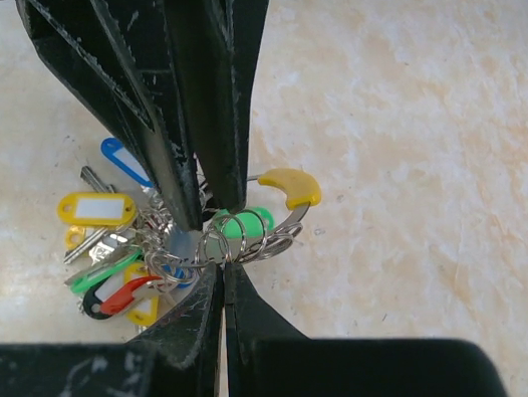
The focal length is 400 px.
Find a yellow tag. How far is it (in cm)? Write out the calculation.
Location: (79, 208)
Edge pixels: (57, 209), (136, 209)
Span in the image = 136 − 57 = 79 px
Actual span ≈ 4.6 cm
Depth = focal length × actual span / span in the image = 400 × 4.6 / 79 = 23.3 cm
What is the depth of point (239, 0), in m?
0.10
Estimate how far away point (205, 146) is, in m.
0.13
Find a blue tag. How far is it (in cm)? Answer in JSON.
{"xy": [112, 149], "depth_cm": 25.7}
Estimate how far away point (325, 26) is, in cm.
37.1
